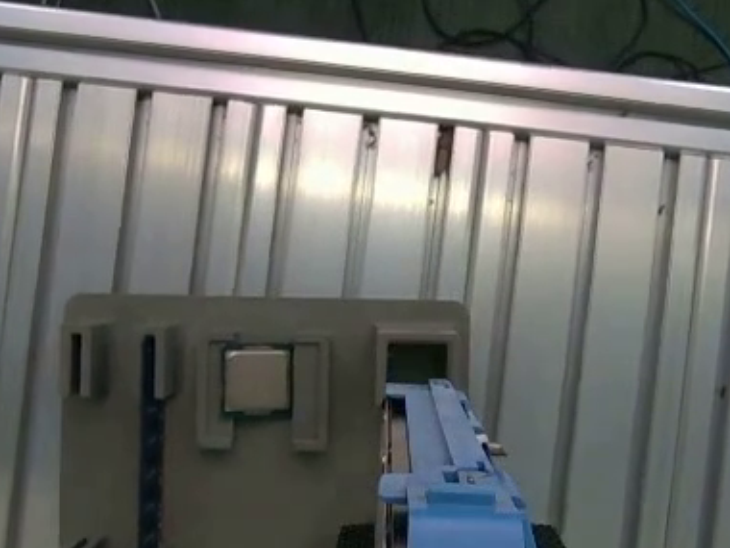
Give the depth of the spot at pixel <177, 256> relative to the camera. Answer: 40.2 cm
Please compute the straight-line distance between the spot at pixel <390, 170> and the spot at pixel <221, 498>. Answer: 19.0 cm
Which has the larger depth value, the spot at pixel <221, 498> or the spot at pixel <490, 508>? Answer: The spot at pixel <221, 498>
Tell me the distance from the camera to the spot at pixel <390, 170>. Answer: 40.0 cm
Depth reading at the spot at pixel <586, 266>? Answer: 39.9 cm
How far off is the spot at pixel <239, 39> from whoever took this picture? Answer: 40.2 cm
